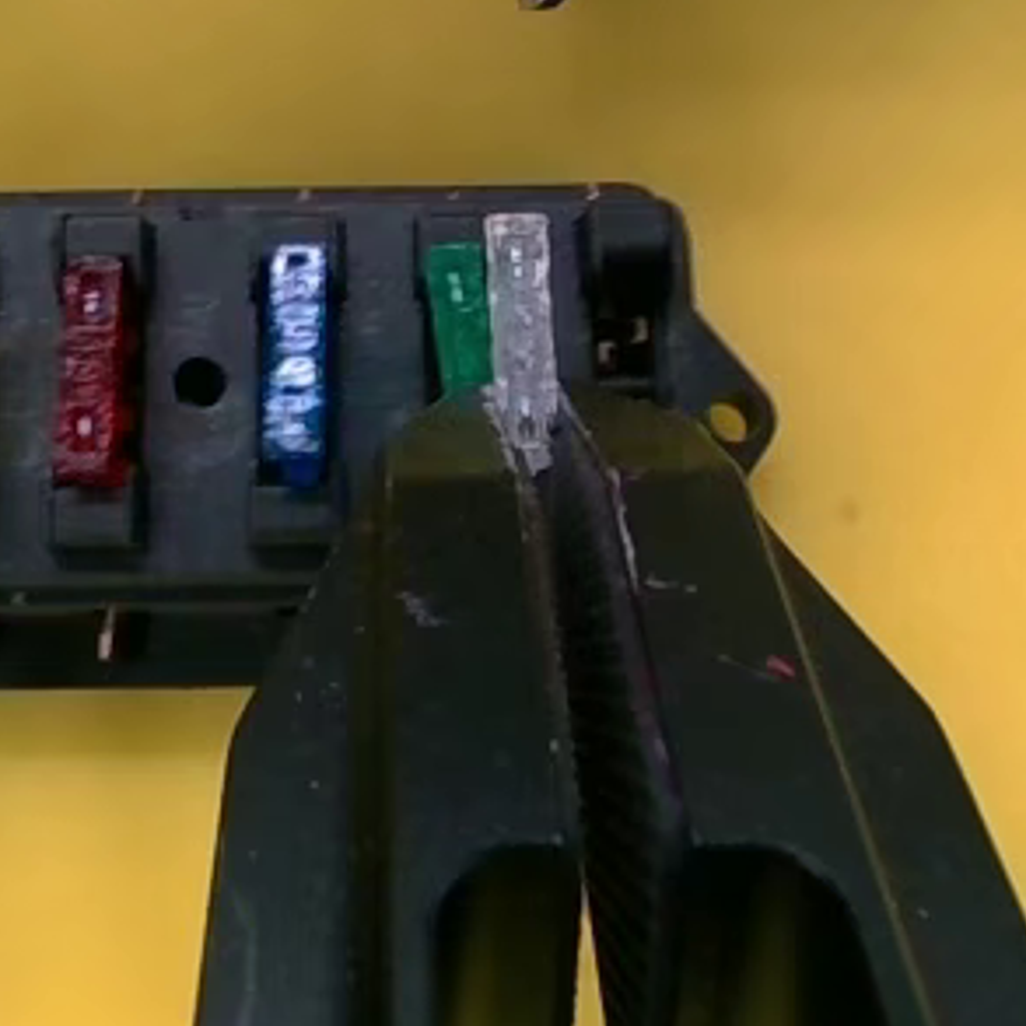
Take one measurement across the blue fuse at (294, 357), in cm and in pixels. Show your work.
Physical size ~ 2.1 cm
Edges: (294, 243), (294, 488)
Size in pixels = 488 - 243 = 245 px
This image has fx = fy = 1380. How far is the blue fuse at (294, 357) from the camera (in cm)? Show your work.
Depth = focal length * physical size / size in pixels = 1380 * 2.1 / 245 = 11.8 cm
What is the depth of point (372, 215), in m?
0.12
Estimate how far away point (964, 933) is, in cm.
5.7
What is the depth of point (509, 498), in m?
0.08
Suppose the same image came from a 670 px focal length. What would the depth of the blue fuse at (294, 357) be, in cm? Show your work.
Depth = focal length * physical size / size in pixels = 670 * 2.1 / 245 = 5.7 cm
